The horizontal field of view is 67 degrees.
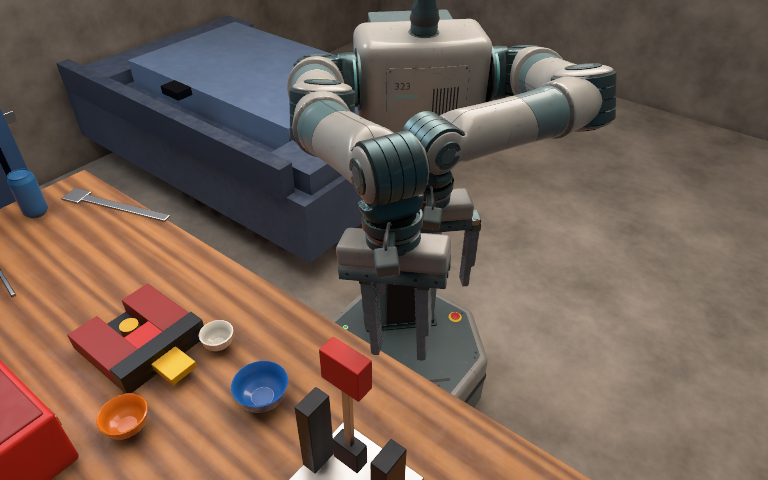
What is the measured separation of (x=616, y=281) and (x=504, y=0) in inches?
98.93

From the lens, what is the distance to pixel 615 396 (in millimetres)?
2192

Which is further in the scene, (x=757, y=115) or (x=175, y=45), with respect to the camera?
(x=757, y=115)

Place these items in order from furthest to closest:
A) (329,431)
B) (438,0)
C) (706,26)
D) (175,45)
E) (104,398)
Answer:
1. (438,0)
2. (706,26)
3. (175,45)
4. (104,398)
5. (329,431)

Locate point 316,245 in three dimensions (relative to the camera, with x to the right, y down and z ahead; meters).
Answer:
(-0.285, 0.023, 2.461)

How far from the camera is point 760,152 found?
3.56 m

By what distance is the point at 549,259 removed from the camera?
2784mm

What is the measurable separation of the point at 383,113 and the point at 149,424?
2.676 ft

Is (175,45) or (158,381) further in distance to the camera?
(175,45)

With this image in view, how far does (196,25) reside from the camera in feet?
11.81

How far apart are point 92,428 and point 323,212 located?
140.7cm

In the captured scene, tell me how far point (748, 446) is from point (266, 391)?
1787 mm

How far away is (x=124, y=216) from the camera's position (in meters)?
1.62

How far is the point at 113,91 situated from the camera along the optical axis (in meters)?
2.74

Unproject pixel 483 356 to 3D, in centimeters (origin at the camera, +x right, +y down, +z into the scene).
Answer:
(34.2, 40.0, 200.6)

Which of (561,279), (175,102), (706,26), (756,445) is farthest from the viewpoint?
(706,26)

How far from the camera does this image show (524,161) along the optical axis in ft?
11.33

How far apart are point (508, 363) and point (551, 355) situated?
0.18m

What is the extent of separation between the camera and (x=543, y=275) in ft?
8.85

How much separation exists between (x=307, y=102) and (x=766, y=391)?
2.24 meters

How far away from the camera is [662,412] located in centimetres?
214.1

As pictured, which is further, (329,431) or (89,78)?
(89,78)

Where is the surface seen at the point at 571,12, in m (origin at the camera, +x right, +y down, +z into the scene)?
(1.287, -1.562, 4.008)
